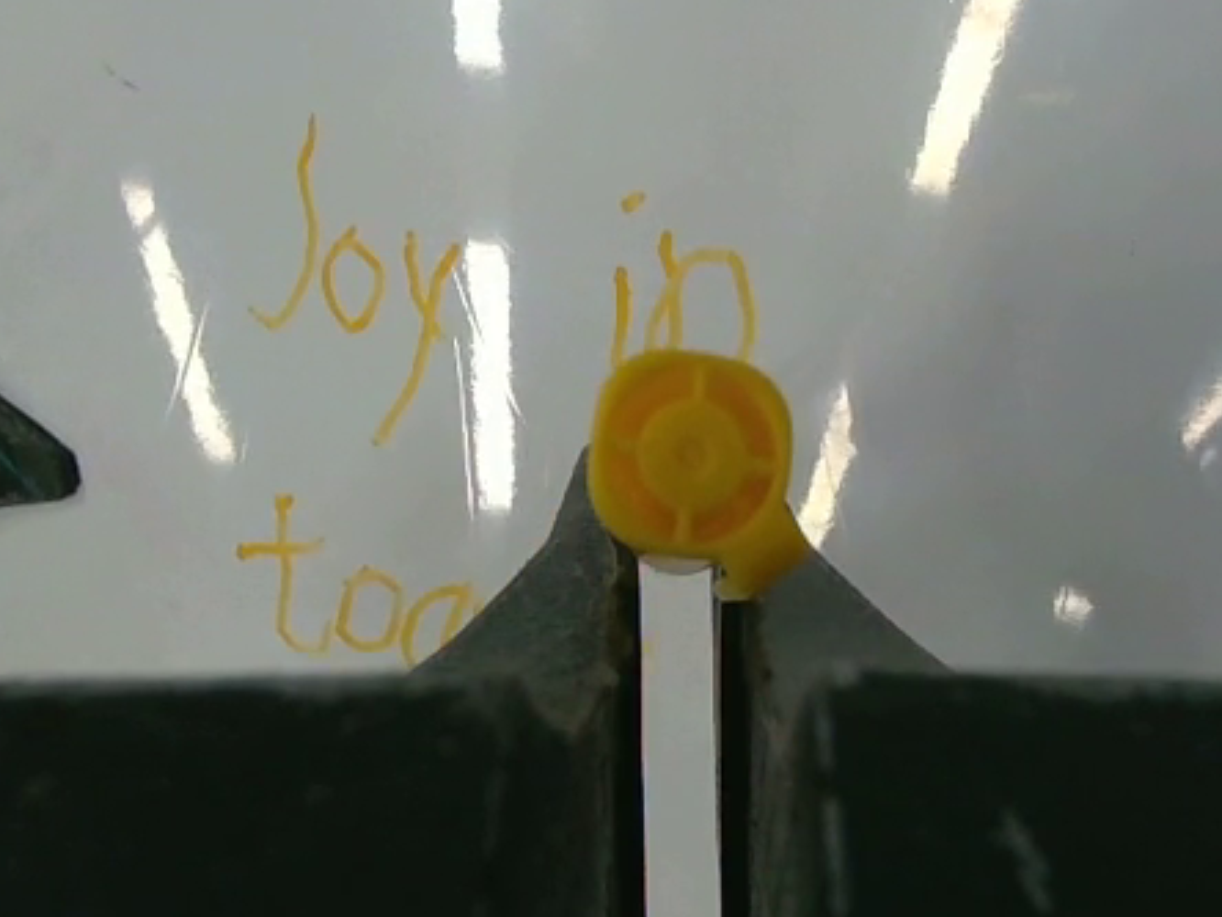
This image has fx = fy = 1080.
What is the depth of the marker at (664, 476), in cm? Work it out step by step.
Physical size ≈ 1.3 cm
Endpoints: (593, 484), (790, 462)
Size in pixels = sqrt((790 - 593)^2 + (484 - 462)^2) = 198 px
Depth = focal length * physical size / size in pixels = 1080 * 1.3 / 198 = 7.1 cm
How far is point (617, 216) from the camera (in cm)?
23.2
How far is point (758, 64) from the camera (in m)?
0.218
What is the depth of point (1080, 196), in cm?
20.3
